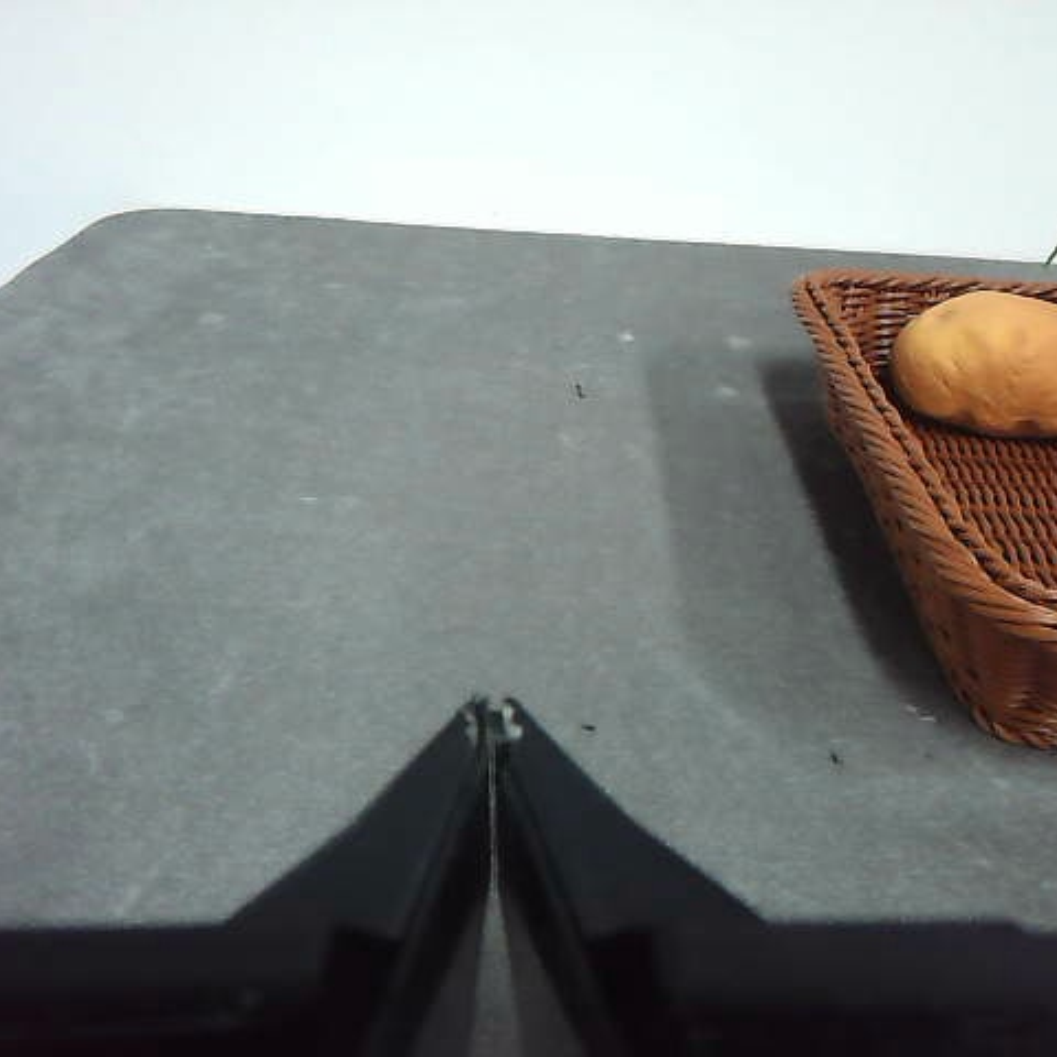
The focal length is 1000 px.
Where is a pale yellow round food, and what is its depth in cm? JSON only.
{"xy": [1000, 364], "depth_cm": 42.3}
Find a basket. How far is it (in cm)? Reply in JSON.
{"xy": [1036, 549], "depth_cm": 37.7}
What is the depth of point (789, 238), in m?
0.73
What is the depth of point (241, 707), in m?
0.30
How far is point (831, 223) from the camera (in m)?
0.72
